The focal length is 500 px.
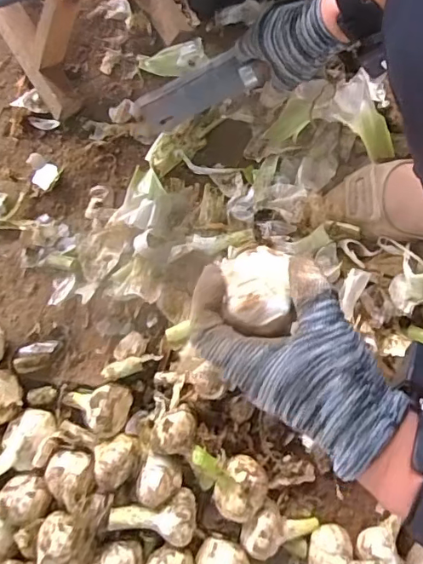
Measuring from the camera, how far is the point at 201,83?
0.514 metres

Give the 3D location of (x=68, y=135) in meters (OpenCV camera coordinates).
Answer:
(-0.167, -0.177, 0.581)

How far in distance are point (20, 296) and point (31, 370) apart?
0.078m

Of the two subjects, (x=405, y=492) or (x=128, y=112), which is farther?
(x=128, y=112)

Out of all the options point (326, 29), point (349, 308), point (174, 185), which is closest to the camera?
point (326, 29)

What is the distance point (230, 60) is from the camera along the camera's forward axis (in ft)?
1.592

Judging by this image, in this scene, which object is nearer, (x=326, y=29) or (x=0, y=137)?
(x=326, y=29)

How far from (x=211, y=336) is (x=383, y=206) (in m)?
0.279

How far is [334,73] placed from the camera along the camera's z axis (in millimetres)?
519

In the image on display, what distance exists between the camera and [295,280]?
304 mm

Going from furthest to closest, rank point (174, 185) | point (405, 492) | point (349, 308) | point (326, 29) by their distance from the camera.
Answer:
point (174, 185) > point (349, 308) > point (326, 29) > point (405, 492)

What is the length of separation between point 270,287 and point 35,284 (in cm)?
35.3

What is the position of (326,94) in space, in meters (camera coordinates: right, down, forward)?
(0.127, -0.207, 0.504)

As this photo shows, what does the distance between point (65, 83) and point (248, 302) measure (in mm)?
412

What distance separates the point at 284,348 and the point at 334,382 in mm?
32

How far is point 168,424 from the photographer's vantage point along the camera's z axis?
0.522 m

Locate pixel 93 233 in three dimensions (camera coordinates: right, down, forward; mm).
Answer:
(-129, -62, 574)

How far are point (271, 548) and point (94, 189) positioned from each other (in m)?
0.394

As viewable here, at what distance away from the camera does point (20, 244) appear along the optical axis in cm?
57.4

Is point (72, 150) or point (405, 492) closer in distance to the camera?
point (405, 492)

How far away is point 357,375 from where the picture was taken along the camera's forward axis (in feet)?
0.906

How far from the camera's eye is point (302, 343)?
28.7 cm

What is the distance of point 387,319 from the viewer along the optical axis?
0.497m
